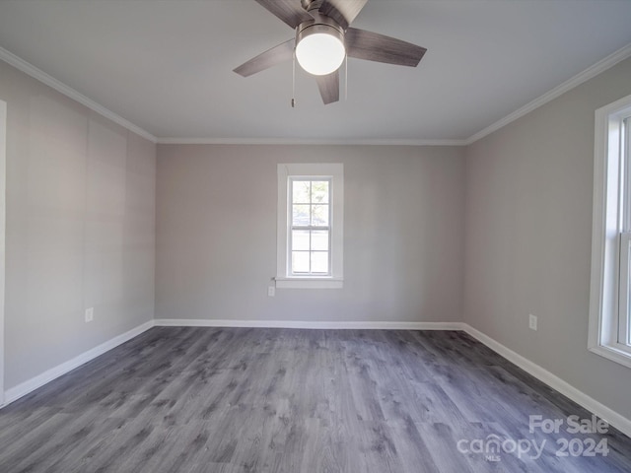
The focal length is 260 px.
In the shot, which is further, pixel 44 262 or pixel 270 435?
pixel 44 262

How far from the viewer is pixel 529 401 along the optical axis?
1.96m

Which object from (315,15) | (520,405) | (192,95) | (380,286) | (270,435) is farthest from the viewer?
(380,286)

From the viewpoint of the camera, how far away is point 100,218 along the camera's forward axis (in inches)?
104

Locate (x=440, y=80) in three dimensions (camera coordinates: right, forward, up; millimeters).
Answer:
(983, 2066, 1232)

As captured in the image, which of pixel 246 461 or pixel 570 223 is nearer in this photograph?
pixel 246 461

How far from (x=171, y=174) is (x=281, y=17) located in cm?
282

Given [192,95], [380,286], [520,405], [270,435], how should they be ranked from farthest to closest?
1. [380,286]
2. [192,95]
3. [520,405]
4. [270,435]

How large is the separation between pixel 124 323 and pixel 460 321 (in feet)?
13.4

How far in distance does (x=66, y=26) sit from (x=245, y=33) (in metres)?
1.07

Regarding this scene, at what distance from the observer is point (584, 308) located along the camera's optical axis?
1950mm

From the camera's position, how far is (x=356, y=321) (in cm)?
342

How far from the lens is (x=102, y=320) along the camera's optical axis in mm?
2666

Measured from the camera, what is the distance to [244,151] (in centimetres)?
343

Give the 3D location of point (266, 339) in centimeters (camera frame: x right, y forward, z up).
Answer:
(-56, 303, -119)

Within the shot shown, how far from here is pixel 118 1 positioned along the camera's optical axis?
1399 mm

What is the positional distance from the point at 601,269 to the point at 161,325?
443 centimetres

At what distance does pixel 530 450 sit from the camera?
152 cm

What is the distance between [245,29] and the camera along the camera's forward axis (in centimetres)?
157

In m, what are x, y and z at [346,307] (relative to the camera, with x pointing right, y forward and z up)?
(0.41, 3.43, -0.93)

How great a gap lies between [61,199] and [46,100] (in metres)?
0.79

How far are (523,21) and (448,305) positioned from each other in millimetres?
2924

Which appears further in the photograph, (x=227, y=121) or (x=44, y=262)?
(x=227, y=121)
